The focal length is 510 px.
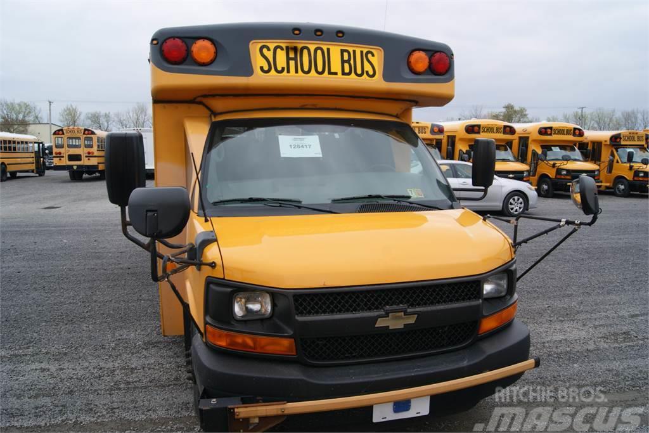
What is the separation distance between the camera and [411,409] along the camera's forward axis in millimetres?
2732

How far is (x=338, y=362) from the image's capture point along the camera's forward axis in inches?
107

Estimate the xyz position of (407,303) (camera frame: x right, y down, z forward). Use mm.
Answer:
(447, 469, 2771)

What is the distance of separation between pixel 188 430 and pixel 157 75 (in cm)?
257

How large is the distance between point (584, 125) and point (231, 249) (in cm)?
7813

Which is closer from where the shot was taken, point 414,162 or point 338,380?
point 338,380

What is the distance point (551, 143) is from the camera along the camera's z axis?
21.4 m

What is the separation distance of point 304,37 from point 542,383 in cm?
341

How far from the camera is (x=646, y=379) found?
436 cm

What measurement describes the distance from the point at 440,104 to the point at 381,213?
1812 millimetres

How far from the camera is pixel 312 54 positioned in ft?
13.1

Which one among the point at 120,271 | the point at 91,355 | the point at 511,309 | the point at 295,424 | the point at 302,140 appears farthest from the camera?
the point at 120,271

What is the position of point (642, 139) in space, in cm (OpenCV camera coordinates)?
(1334, -324, 2148)

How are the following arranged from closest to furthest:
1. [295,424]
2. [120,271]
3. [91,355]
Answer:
[295,424] < [91,355] < [120,271]

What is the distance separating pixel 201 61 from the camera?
12.6ft

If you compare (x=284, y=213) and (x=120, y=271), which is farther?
(x=120, y=271)

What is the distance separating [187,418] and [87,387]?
1.04 metres

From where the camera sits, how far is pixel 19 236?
11.0 m

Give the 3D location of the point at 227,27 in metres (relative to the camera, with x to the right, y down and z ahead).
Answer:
(-0.74, -1.43, 3.88)

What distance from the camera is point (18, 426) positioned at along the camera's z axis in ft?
11.9

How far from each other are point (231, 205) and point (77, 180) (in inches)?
1222

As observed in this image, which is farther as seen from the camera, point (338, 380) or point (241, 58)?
point (241, 58)

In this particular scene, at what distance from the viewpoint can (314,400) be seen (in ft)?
8.45
